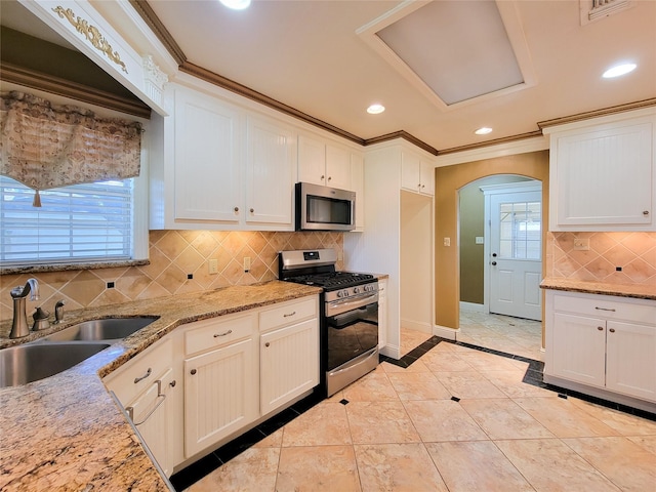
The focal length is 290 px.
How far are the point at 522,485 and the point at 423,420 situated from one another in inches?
25.5

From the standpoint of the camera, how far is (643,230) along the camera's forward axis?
234 centimetres

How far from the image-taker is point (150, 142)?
1920mm

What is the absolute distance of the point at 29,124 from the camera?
1481 mm

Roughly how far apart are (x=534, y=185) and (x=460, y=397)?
3.66m

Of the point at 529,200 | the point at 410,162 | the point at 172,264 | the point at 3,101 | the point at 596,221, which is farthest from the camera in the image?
the point at 529,200

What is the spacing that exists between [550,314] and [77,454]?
10.3 feet

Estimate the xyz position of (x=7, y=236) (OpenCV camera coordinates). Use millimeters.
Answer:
(-1661, -51, 1480)

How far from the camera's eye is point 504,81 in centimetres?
201

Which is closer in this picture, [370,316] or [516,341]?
[370,316]

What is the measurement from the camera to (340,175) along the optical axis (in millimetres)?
2980

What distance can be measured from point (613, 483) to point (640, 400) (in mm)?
1059

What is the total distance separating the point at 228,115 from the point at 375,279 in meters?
1.90

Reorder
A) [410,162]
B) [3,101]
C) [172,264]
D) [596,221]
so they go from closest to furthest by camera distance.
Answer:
[3,101]
[172,264]
[596,221]
[410,162]

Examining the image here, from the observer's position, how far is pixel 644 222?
7.63ft

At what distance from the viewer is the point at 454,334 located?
3643 millimetres

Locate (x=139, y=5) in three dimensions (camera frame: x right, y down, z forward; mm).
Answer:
(-858, -1096, 1302)

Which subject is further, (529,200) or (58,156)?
(529,200)

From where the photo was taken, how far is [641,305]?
84.1 inches

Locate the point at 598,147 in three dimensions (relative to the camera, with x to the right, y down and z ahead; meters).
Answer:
(2.38, -0.87, 2.51)

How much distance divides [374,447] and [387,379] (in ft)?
2.94

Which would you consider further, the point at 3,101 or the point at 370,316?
the point at 370,316

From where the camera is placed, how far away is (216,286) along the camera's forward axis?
2281 mm
